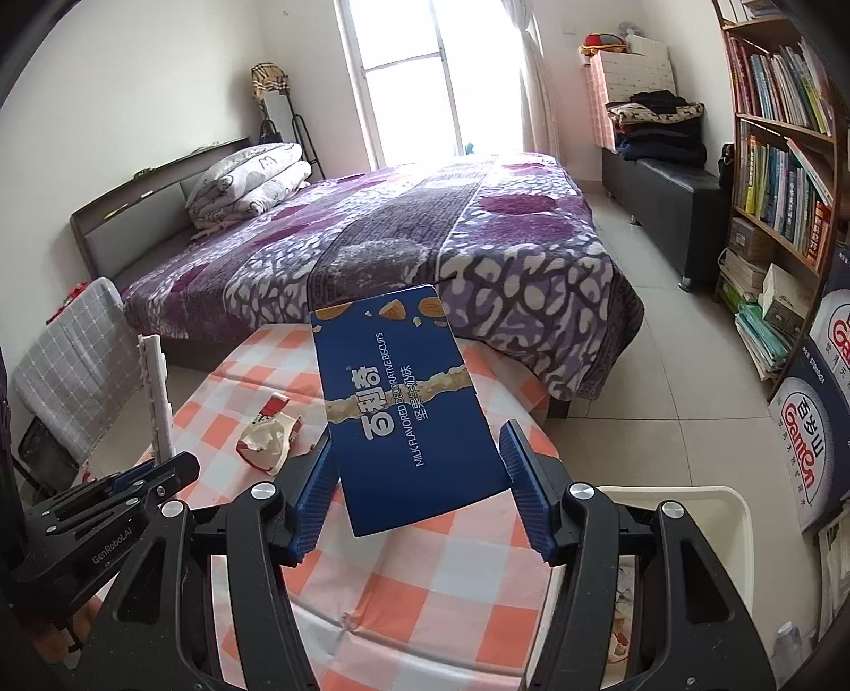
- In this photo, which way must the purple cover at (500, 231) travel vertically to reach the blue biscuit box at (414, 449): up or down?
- Down
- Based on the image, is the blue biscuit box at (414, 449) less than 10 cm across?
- Yes
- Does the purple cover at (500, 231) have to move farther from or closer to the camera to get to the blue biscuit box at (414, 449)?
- Closer
